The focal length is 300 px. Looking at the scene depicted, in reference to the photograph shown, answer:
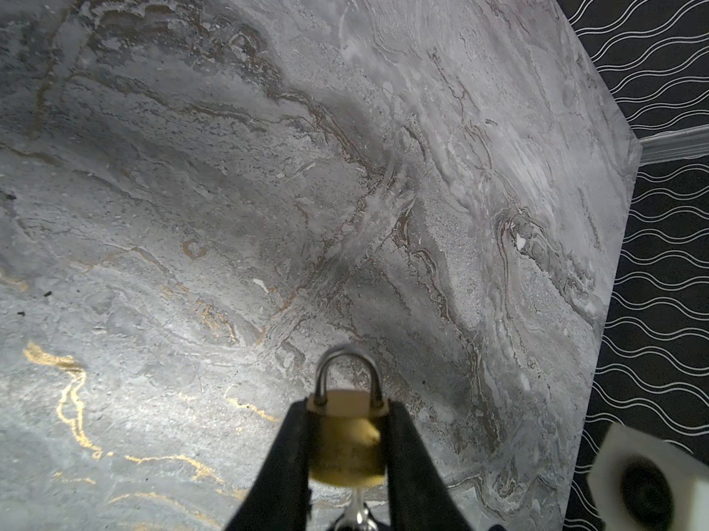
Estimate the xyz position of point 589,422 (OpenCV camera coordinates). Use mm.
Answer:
(416, 259, 551)

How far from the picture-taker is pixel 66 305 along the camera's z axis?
0.550 ft

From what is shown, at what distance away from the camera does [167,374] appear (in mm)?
197

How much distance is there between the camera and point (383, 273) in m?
0.279

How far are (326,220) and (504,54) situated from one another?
0.987 ft

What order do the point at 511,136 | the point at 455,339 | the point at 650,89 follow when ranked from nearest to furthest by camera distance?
the point at 455,339 → the point at 511,136 → the point at 650,89

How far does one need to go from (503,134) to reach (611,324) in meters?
0.449

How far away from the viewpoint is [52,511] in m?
0.174

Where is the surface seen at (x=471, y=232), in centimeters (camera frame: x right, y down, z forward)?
(13.1, -3.6, 33.7)

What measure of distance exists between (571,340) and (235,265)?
508 mm

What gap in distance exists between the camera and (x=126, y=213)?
177 millimetres

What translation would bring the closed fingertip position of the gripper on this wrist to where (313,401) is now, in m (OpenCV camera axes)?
(-0.010, -0.007, -0.004)

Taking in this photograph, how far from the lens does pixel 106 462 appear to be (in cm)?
18.5

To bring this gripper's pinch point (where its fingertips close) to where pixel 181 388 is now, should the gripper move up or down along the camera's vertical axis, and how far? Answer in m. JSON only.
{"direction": "down", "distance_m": 0.031}

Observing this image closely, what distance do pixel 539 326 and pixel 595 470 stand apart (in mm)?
339

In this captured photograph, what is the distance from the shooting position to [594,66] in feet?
1.520

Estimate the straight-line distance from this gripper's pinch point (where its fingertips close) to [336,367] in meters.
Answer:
0.170

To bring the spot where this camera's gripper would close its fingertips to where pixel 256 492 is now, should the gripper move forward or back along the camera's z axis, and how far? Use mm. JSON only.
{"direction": "back", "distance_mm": 33}

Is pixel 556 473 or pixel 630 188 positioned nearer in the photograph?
pixel 556 473

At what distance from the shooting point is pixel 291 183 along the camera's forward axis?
22.7 centimetres

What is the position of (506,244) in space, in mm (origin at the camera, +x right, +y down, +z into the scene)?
(188, -26, 372)

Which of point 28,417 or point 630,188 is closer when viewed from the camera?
point 28,417

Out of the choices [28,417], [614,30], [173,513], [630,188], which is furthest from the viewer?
[630,188]

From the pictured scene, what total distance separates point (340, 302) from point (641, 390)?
57.0 centimetres

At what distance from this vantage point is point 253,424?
0.752 ft

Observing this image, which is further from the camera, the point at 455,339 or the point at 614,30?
the point at 614,30

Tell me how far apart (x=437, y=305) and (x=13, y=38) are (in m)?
0.350
